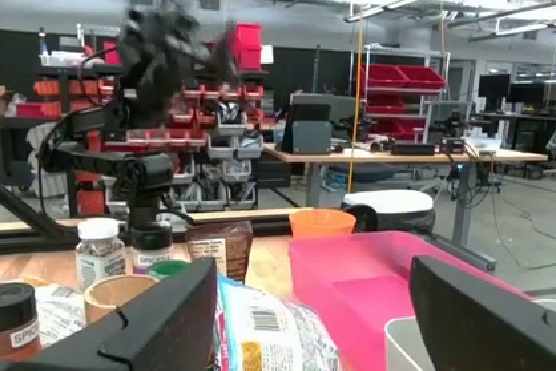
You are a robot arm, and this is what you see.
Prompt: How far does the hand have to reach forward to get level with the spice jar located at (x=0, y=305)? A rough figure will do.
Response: 0.17 m.

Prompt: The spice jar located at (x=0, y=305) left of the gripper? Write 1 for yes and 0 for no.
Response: 1

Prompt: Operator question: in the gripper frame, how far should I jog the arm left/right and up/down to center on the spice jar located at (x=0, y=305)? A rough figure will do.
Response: 0.21 m left / 0.13 m down.

